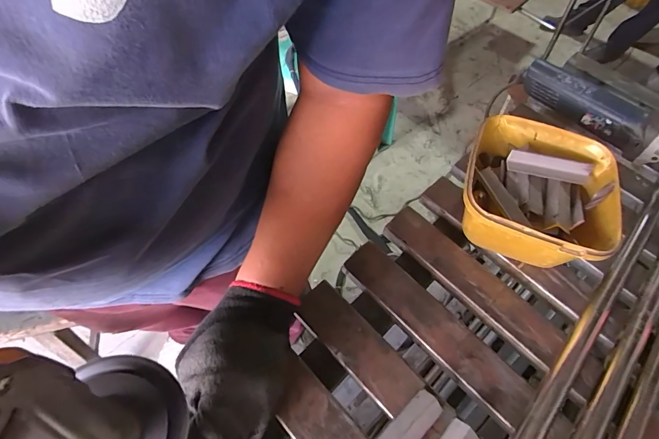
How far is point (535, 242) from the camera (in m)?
0.401
